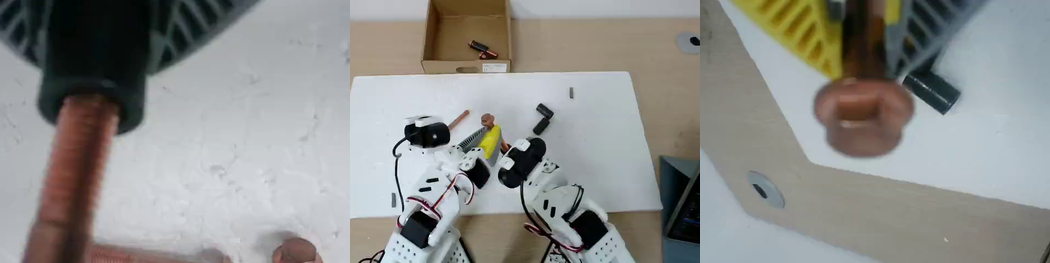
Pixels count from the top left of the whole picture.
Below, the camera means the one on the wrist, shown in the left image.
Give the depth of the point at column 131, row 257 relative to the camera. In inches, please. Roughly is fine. approximately 8 inches
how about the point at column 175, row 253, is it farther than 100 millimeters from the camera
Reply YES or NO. YES
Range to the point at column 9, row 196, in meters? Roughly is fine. approximately 0.22 meters
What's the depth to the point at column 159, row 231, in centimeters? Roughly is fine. approximately 20 centimeters
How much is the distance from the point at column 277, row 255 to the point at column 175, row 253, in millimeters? approximately 63 millimeters
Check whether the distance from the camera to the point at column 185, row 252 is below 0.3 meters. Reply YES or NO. YES
